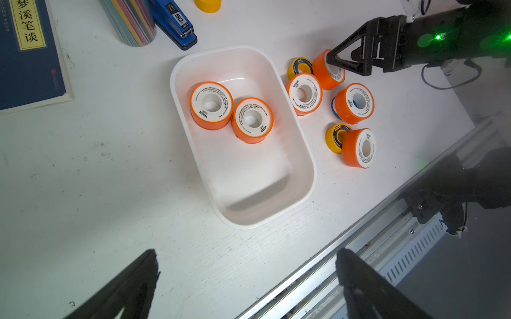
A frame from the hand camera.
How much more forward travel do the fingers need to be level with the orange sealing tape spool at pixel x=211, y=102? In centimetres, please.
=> I'd say 24.4 centimetres.
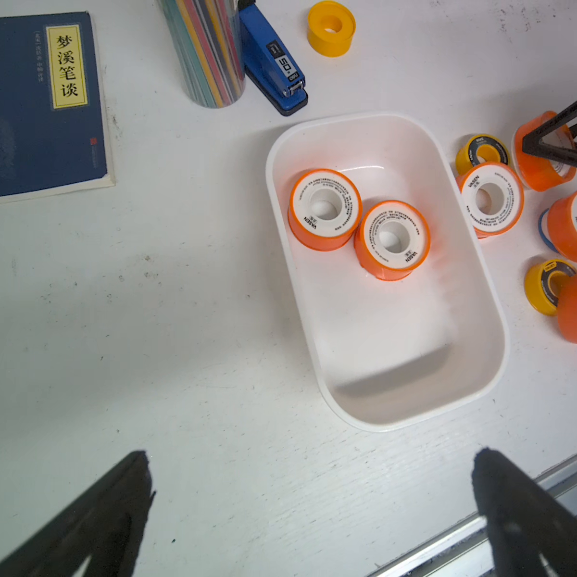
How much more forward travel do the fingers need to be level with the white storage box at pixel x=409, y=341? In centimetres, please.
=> I'd say 19.6 centimetres.
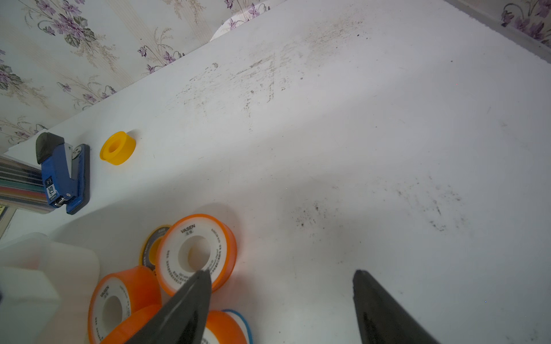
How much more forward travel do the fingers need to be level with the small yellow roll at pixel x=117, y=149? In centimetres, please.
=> I'd say 24.4 centimetres.
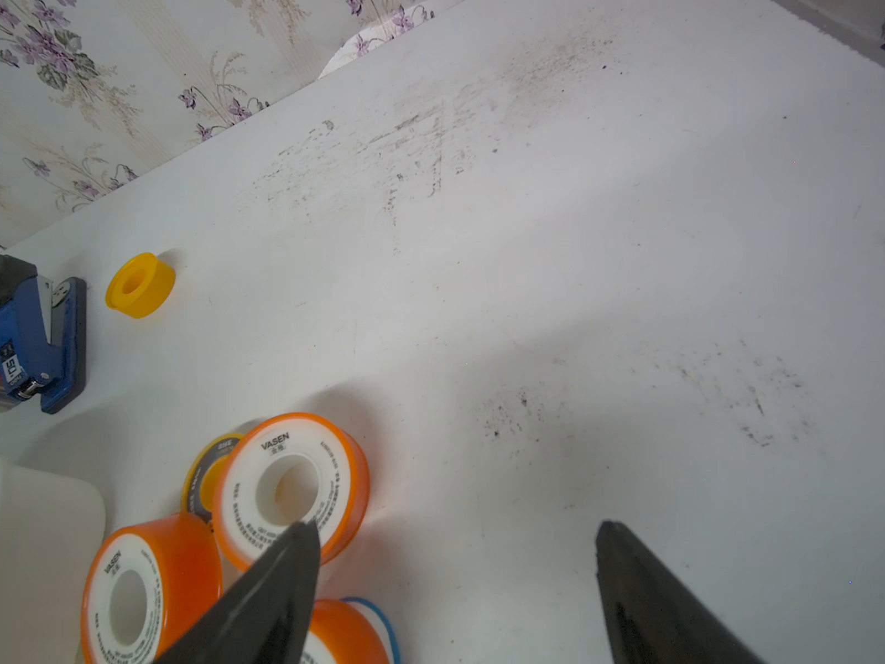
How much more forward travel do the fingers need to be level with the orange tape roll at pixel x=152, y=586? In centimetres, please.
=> I'd say 4.4 centimetres.
